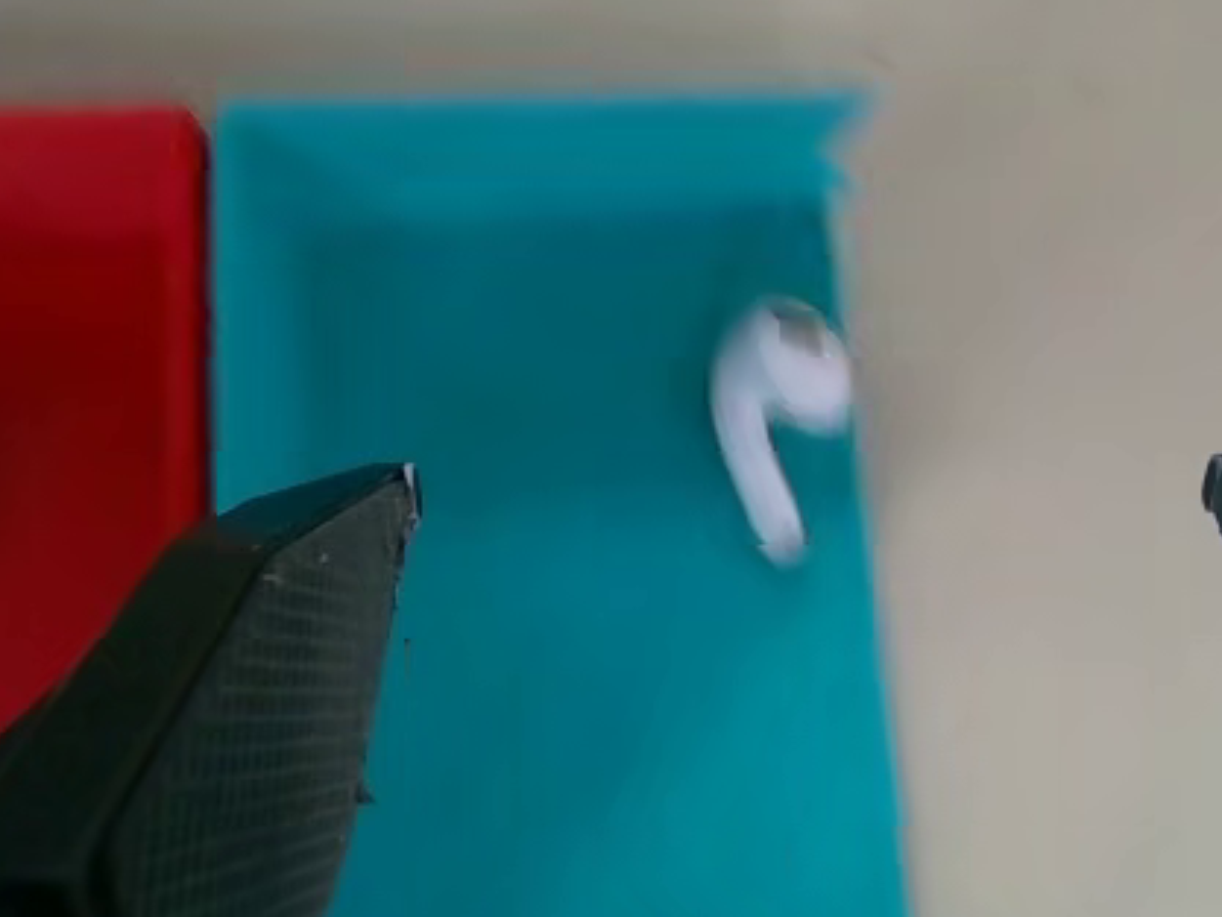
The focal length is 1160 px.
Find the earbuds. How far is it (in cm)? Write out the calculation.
Pixel: (772, 405)
Opposite edges: (780, 300), (780, 563)
Span in pixels = 563 - 300 = 263 px
True span ≈ 3.4 cm
Distance = focal length × true span / span in pixels = 1160 × 3.4 / 263 = 15.0 cm
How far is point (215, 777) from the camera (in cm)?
6.5
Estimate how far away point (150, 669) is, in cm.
6.4
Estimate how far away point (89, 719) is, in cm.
6.1
